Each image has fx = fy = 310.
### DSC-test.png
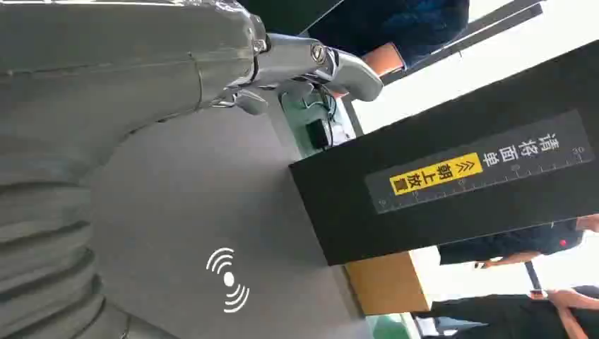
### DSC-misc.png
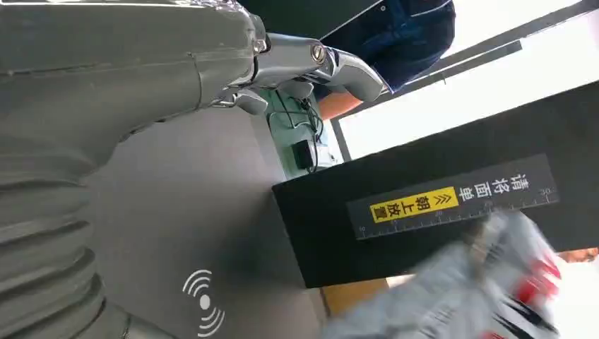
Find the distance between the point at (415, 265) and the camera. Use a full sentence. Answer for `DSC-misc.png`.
Relative to the camera, the point at (415, 265) sits at a depth of 13.7in.

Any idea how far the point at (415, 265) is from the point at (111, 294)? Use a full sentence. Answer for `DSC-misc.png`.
The direct distance between the point at (415, 265) and the point at (111, 294) works out to 11.8in.

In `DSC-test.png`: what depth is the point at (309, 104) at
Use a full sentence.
The camera sees the point at (309, 104) at a depth of 25.1in.

